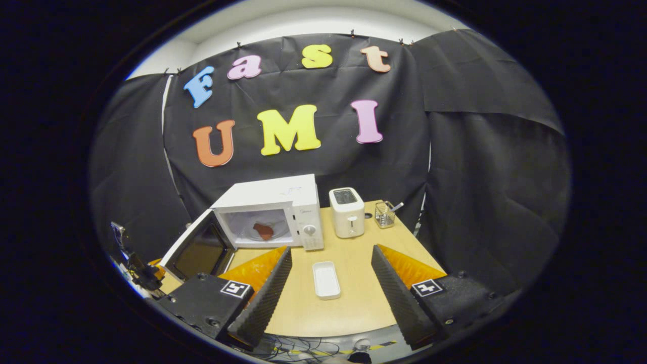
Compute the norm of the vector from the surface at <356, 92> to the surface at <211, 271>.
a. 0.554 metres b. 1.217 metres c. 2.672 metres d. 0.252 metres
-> b
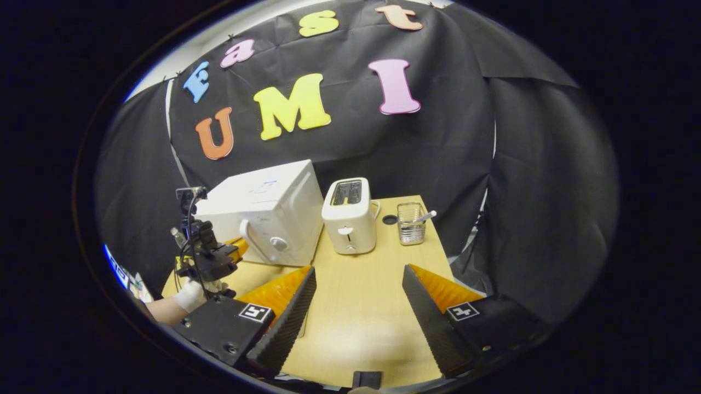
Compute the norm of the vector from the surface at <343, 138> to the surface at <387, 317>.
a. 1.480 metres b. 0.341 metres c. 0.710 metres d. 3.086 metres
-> c
